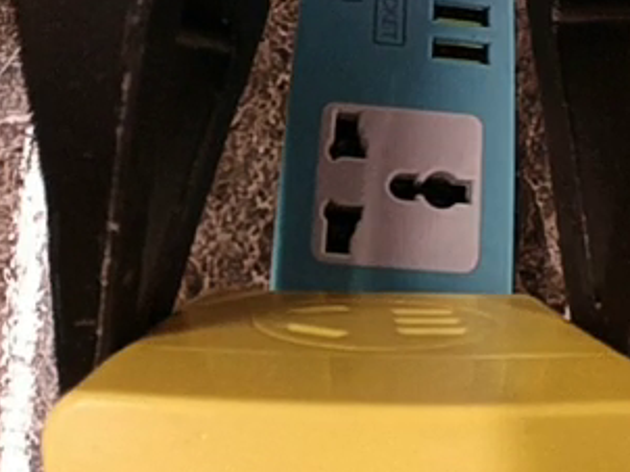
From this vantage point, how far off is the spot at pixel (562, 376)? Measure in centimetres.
6.2
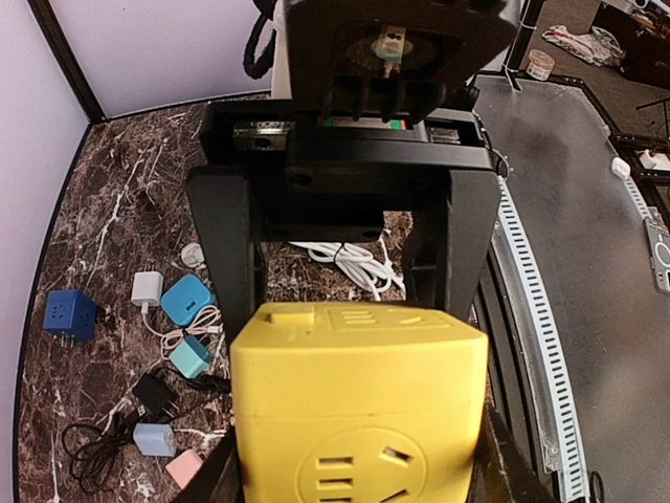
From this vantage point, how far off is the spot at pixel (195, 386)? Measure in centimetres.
41.8
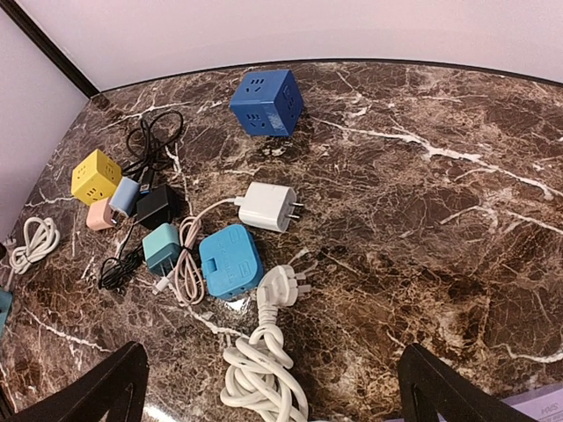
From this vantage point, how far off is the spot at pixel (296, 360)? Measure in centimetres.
23.1
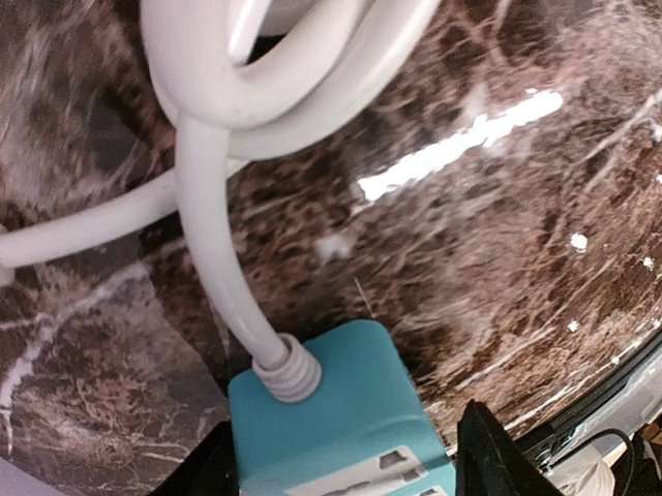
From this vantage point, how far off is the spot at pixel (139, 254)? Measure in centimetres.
6.7
